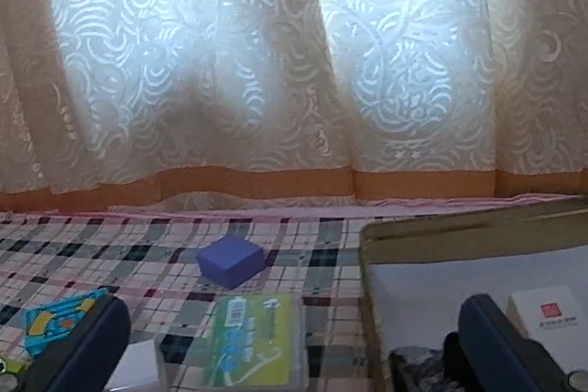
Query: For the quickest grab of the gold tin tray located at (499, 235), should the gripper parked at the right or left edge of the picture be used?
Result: right
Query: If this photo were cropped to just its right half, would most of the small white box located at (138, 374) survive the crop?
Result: no
